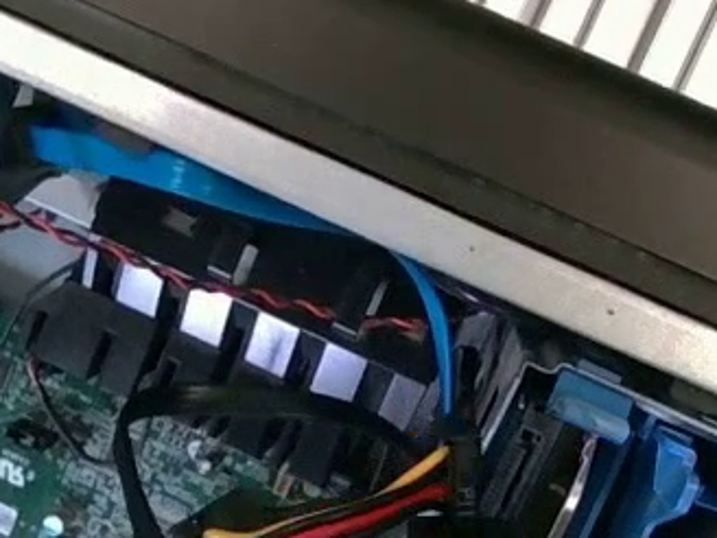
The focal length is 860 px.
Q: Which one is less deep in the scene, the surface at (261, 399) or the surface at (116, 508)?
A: The surface at (261, 399).
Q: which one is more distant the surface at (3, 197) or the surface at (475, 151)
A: The surface at (3, 197).
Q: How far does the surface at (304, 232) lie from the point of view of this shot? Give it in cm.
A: 23.1 centimetres.
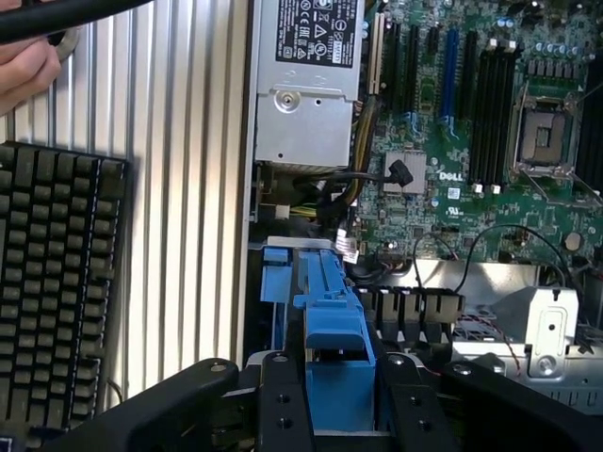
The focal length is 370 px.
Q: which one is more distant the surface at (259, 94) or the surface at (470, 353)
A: The surface at (470, 353).
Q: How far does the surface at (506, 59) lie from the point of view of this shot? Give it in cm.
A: 39.5 centimetres.
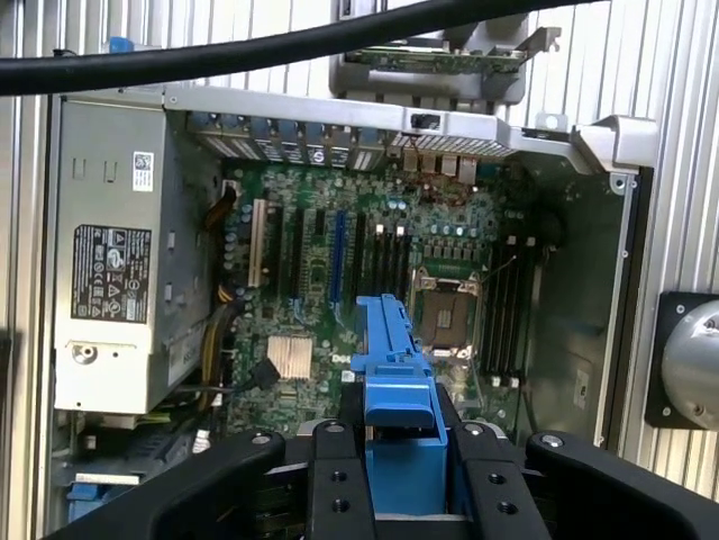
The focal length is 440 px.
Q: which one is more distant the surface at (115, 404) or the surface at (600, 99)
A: The surface at (600, 99).
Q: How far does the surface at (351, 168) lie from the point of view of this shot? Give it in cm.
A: 44.0 centimetres.
